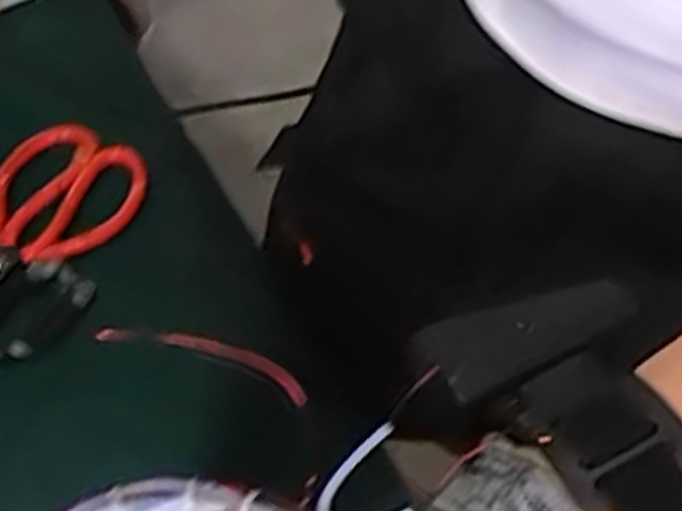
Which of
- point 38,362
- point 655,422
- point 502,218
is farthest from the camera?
point 38,362

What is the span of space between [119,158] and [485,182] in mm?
275

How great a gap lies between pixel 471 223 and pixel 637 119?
0.312 feet

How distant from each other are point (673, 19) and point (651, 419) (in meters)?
0.115

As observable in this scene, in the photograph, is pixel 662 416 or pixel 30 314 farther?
pixel 30 314

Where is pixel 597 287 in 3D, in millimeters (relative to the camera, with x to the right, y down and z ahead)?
(81, 10, 304)

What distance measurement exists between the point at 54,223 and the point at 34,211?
0.048ft

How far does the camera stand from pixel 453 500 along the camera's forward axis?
26.5cm

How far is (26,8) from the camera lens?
0.648 metres

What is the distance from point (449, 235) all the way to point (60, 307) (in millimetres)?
228

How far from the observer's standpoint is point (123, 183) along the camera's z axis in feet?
1.854

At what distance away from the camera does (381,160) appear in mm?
399

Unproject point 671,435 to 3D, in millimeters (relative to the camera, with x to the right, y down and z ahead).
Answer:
(87, 48, 250)

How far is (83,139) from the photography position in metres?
0.578

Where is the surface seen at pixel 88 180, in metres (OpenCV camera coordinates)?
(-0.155, -0.046, 0.565)

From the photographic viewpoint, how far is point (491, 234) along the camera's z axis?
1.314ft

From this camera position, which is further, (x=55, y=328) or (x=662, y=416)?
(x=55, y=328)

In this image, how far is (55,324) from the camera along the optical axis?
50.7cm

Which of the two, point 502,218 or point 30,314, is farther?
point 30,314

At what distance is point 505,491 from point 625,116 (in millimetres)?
144

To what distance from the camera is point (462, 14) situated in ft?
1.139

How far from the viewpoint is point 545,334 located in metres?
0.296

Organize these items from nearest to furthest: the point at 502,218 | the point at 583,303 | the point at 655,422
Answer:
the point at 655,422
the point at 583,303
the point at 502,218
